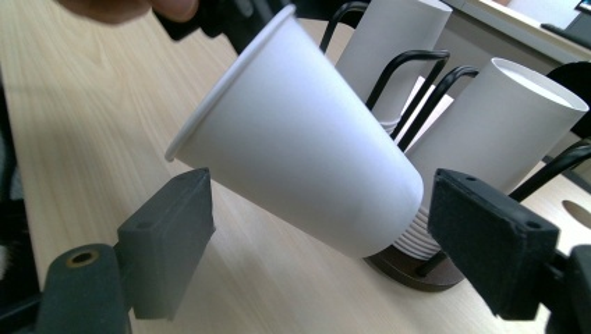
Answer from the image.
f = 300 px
1. Straight-line distance, the cup at [300, 139] to the spot at [209, 20]? Tell me briefly.
They're about 5.8 centimetres apart.
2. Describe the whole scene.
A plain white cup is tilted between two dark gripper jaws above a light wood-grain table. Behind it, stacks of similar white cups stand in a holder with black wire loops and a dark round base. Part of a person's hand shows at the top edge, near a black object by the cup's rim.
3. Depth to the spot at [230, 270], please. Tell me briefly.
Close to 18.4 centimetres.
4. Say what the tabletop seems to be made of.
Light wood or wood laminate
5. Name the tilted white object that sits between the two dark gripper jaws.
A disposable cup
